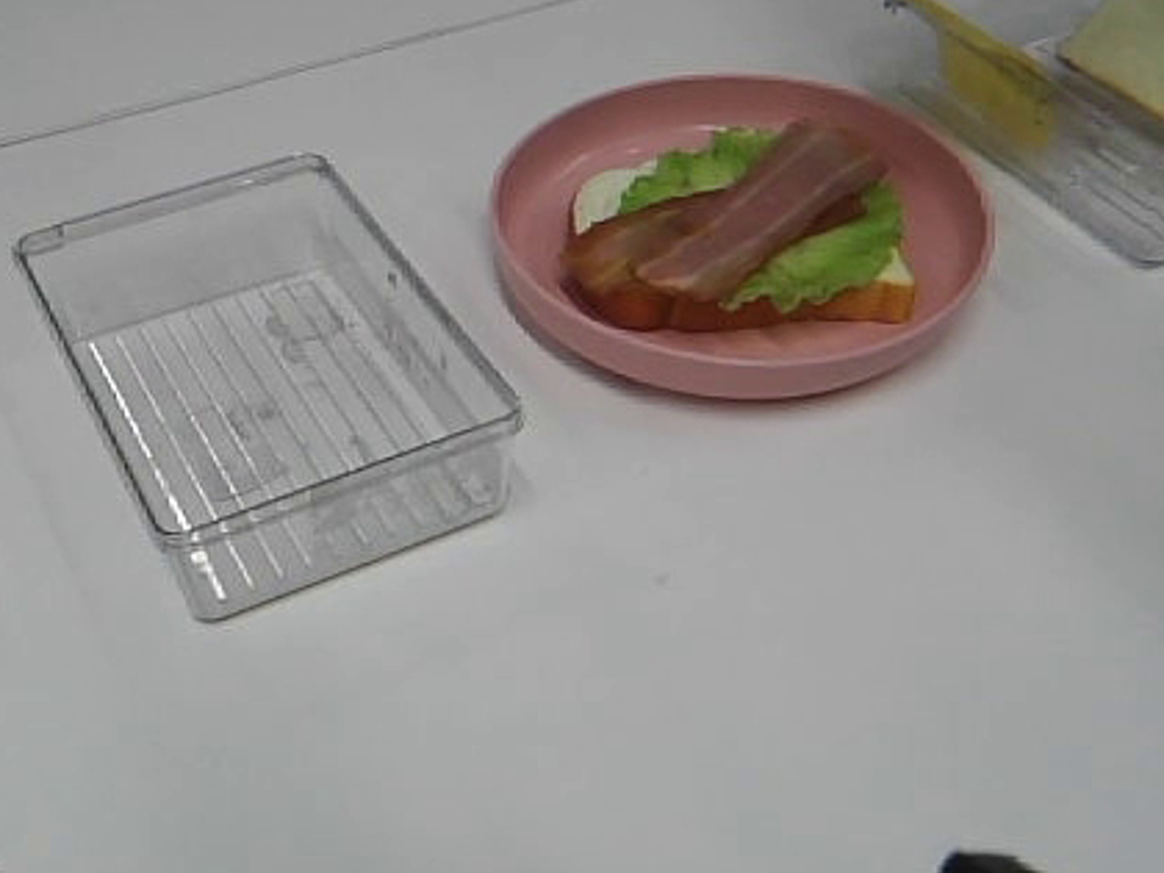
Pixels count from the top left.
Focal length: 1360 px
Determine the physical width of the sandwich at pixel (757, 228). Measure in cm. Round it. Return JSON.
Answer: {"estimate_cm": 13}
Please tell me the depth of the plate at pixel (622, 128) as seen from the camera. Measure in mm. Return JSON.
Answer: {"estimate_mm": 635}
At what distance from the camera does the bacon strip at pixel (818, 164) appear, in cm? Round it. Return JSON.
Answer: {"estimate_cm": 56}
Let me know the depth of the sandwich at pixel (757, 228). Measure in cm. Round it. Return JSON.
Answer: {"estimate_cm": 55}
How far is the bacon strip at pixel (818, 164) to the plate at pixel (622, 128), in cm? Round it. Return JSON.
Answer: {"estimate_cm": 11}
